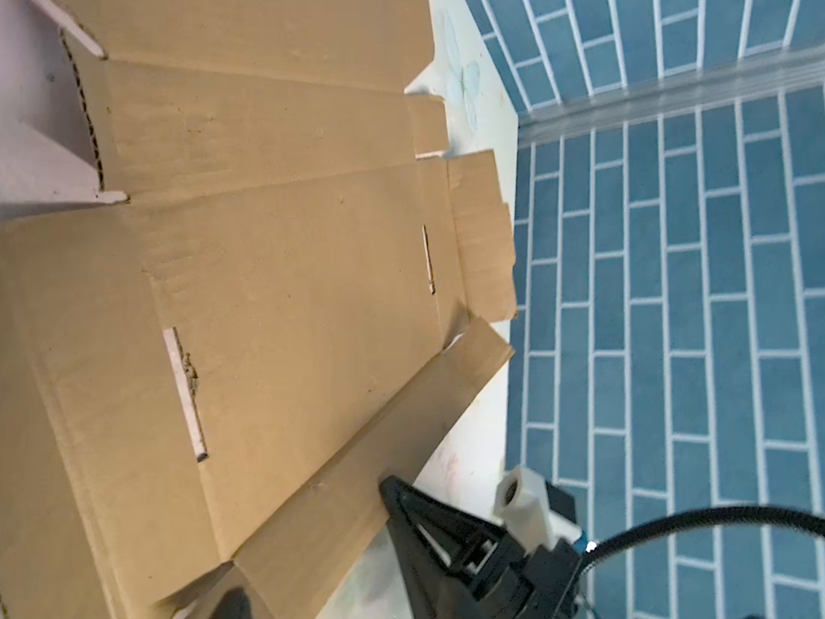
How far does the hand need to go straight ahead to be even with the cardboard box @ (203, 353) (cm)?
Roughly 13.5 centimeters ahead of the tips.

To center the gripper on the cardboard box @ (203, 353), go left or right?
Hmm, left.

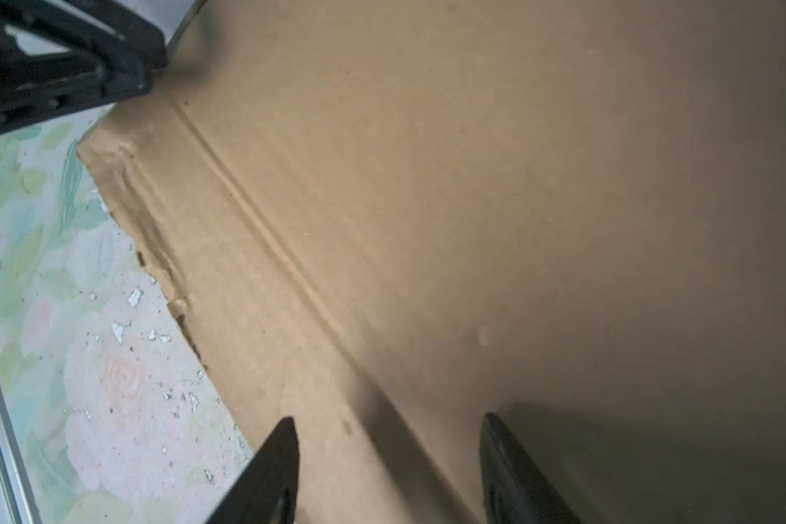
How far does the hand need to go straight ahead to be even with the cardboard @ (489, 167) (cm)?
Roughly 4.4 centimeters ahead of the tips.

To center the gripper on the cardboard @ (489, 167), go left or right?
Hmm, right.

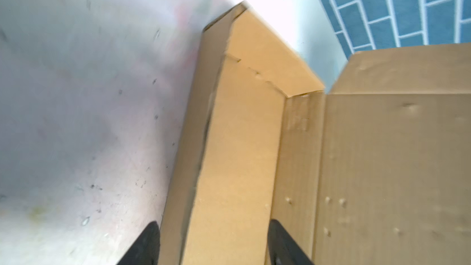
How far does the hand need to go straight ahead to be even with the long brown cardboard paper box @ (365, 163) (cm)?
Roughly 10.3 centimeters ahead of the tips.

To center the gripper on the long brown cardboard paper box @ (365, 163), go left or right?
Hmm, right.

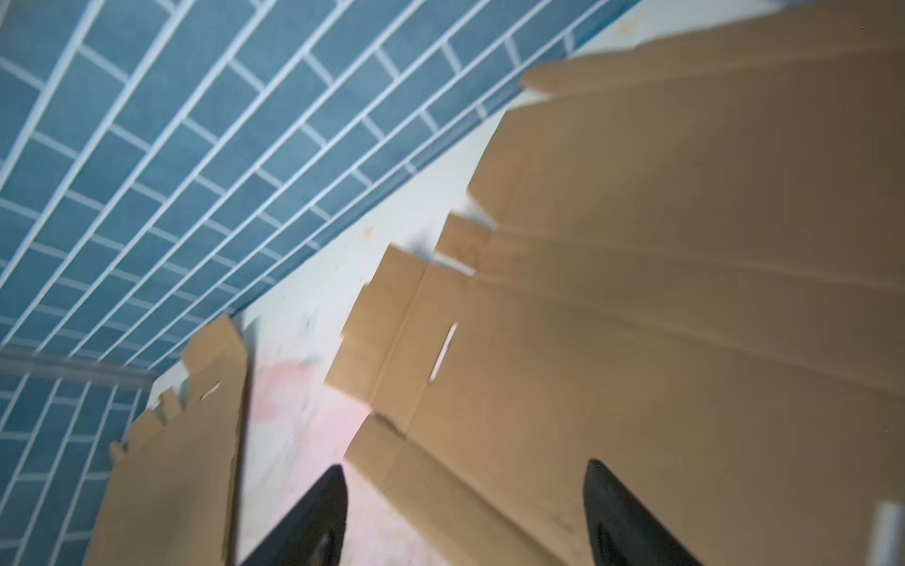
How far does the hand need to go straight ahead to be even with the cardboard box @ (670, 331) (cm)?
Roughly 12.2 centimeters ahead of the tips.

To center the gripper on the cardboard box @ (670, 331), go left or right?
Hmm, right.

